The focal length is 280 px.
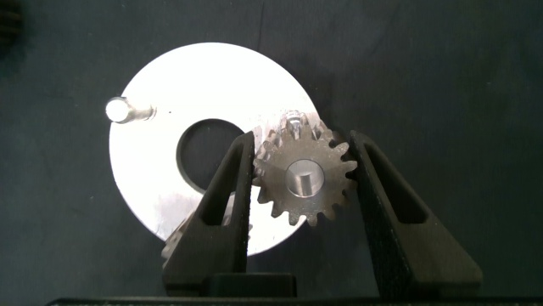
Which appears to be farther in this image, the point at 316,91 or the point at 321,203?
the point at 316,91

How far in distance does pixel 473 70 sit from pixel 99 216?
0.26 m

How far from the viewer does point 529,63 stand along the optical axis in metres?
0.15

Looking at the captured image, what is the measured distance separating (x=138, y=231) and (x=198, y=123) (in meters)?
0.09

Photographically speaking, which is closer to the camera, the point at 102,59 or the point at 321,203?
the point at 321,203

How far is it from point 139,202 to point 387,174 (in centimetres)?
15.7

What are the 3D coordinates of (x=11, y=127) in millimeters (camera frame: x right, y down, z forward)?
(-178, -18, 184)

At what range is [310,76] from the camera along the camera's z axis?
0.17 meters

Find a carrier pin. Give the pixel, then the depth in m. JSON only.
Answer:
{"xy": [292, 123], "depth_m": 0.106}

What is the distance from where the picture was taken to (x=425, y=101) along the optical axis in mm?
163

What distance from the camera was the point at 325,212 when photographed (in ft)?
0.35

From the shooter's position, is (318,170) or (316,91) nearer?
(318,170)

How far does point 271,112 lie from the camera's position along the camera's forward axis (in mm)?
164

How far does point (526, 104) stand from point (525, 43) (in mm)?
34

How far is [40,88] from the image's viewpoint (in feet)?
0.58

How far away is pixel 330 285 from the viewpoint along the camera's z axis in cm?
19.5

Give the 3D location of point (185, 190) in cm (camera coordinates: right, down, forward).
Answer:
(-5.8, 2.4, 17.8)

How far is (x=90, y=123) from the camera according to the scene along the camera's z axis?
0.18 meters
